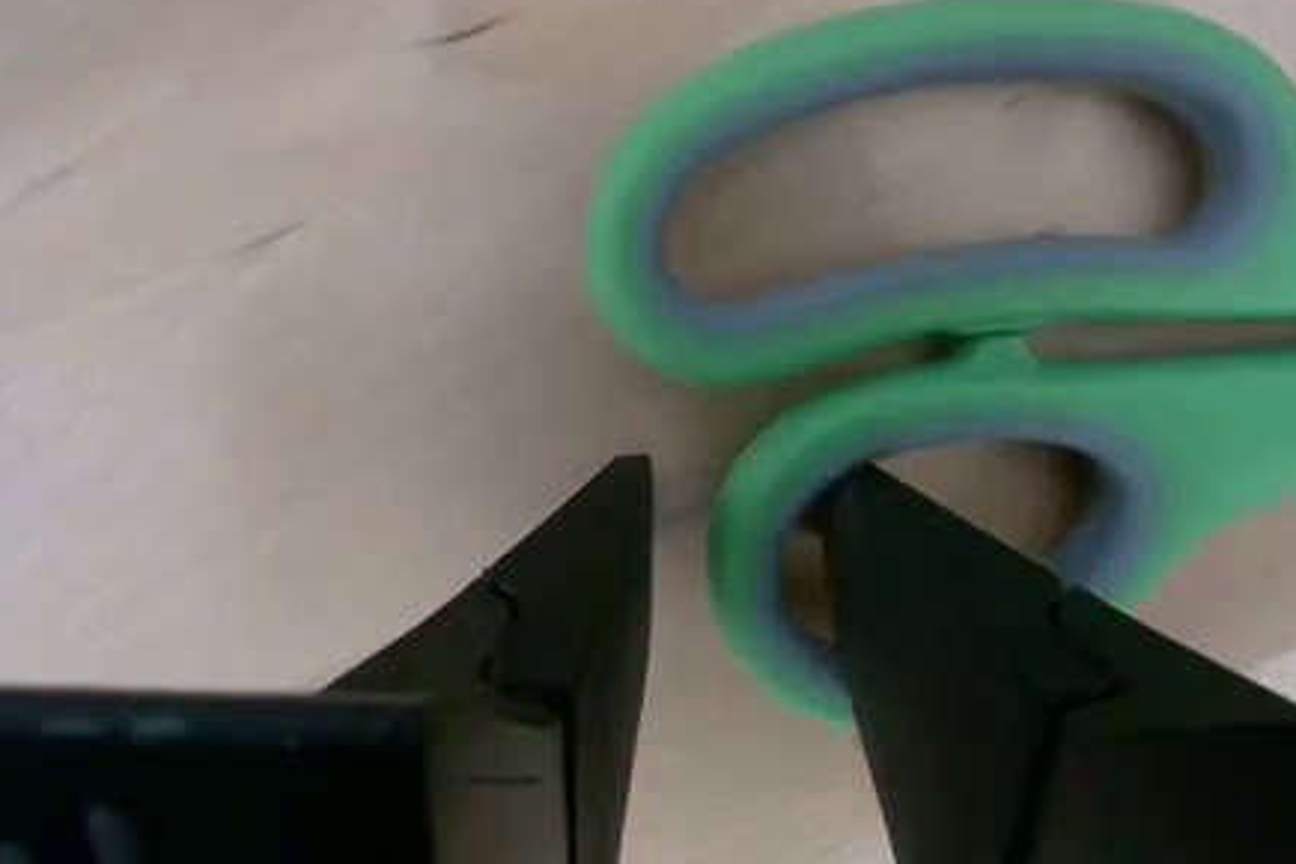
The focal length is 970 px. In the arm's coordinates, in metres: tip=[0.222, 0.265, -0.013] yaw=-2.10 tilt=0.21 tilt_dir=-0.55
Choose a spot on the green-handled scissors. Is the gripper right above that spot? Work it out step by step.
Green-handled scissors: at (1220, 433)
Where the gripper would land: (711, 506)
Error right in the image ≈ 0.051 m
Error up in the image ≈ 0.011 m
Image right, in the arm's axes = (cos(yaw), sin(yaw)) = (cos(-2.10), sin(-2.10)) = (-0.505, -0.863)
Image up, in the arm's axes = (-sin(yaw), cos(yaw)) = (0.863, -0.505)
Move = error right × image right + error up × image up = 0.051 × (-0.505, -0.863) + 0.011 × (0.863, -0.505) = (-0.016, -0.050) m
Target = tip + move = (0.222, 0.265) + (-0.016, -0.050) = (0.206, 0.215) m
Distance to move = √((-0.016)² + (-0.050)²) = 0.052 m
Lined up (within 0.02 m)? 0.052 ≥ 0.02, so no
